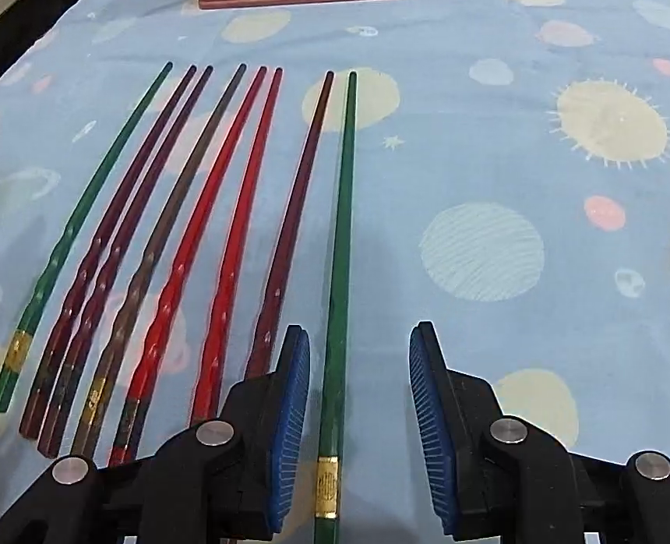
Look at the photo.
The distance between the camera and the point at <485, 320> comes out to 16.5 centimetres.
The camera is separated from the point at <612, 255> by 16.8 centimetres.
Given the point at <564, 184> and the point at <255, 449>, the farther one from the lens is the point at <564, 184>.
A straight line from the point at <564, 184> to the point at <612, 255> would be 4.0 centimetres long.
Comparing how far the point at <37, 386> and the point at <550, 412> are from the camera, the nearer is the point at <550, 412>.
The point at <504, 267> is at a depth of 17.5 centimetres.
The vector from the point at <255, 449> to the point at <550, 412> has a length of 10.6 centimetres.
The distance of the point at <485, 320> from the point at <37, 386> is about 18.5 centimetres.
